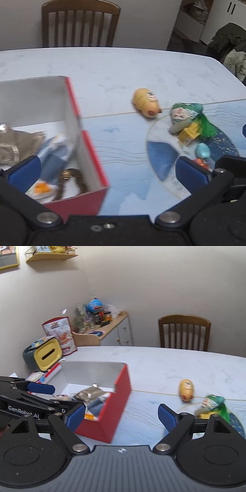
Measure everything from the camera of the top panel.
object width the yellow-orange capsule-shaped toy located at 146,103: 5.1 centimetres
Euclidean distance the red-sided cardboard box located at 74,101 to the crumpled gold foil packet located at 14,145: 11.7 centimetres
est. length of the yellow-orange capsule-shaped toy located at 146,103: 7.4 centimetres
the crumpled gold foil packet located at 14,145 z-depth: 29.3 centimetres
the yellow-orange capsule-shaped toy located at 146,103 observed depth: 44.0 centimetres
